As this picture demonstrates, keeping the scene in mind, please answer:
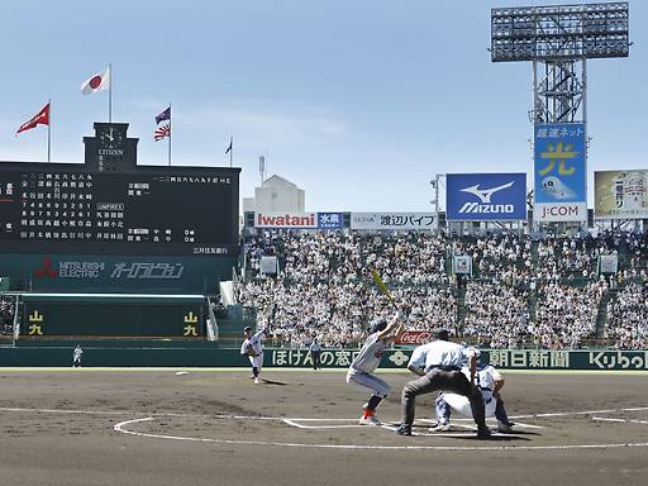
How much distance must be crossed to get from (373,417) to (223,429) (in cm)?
291

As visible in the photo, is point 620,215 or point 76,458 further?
point 620,215

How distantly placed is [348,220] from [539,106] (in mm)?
15330

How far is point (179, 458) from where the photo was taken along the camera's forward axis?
44.7 ft

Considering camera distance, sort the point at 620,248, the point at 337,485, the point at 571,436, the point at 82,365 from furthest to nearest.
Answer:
the point at 620,248 → the point at 82,365 → the point at 571,436 → the point at 337,485

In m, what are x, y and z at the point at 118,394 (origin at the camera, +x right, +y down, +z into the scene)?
(-5.79, 4.26, 28.60)

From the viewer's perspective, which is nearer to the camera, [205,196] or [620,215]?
[205,196]

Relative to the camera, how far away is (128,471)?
12437mm

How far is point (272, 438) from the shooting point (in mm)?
16405

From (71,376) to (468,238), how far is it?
34460mm

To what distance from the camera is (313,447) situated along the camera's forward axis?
15127mm

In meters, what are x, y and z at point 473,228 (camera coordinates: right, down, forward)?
(10.51, -1.02, 71.89)

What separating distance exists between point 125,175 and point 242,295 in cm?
1043

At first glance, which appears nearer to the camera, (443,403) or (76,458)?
(76,458)

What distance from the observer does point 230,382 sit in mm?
34455

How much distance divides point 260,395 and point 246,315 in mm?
29117

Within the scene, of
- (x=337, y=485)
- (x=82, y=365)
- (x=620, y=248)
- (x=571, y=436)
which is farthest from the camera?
(x=620, y=248)

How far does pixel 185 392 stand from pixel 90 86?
32.5 meters

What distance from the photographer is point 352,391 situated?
101ft

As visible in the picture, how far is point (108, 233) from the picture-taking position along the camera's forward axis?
54.1 meters

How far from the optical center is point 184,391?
29.8 metres

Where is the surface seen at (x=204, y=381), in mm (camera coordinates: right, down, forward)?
(-4181, 4846, 35583)

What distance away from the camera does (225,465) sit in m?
13.1
